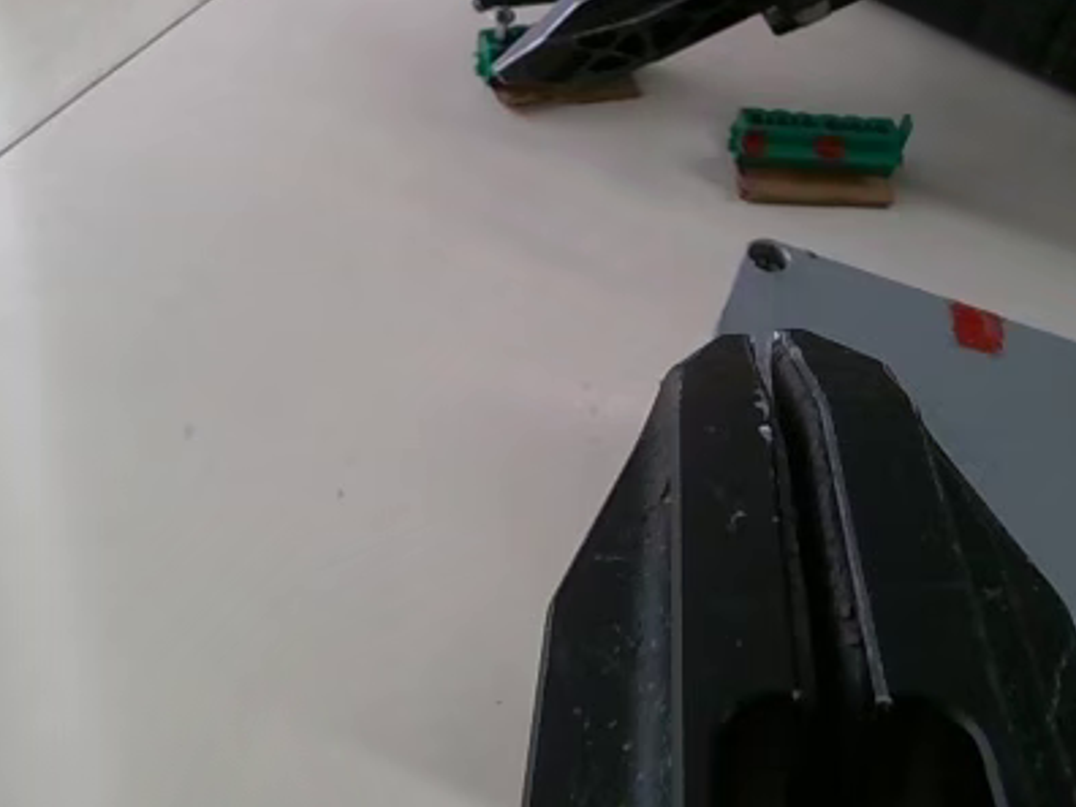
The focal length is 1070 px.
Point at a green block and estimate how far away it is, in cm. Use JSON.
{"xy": [773, 139], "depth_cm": 28.4}
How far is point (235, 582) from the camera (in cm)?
19.7
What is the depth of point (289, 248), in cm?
25.4
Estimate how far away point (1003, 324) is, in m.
0.19
